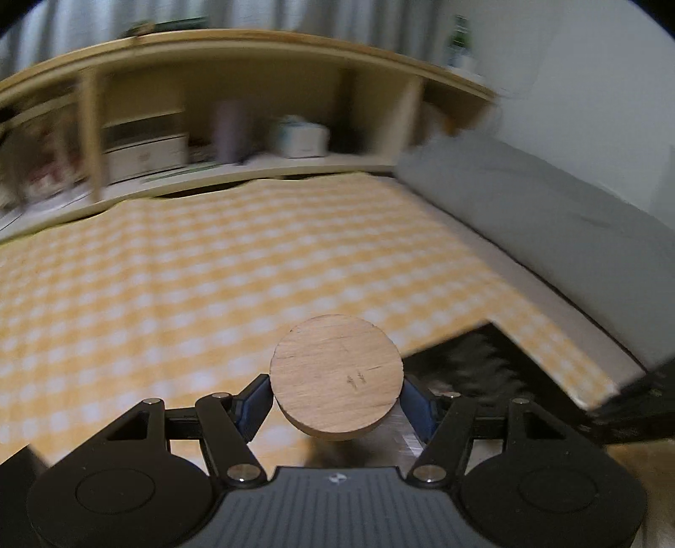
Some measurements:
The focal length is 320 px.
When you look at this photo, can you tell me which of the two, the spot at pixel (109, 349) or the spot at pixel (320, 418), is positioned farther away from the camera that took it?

spot at pixel (109, 349)

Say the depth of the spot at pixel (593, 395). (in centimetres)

30.6

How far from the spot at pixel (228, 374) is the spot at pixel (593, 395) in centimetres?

45.0

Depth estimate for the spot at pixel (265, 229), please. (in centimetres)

45.5

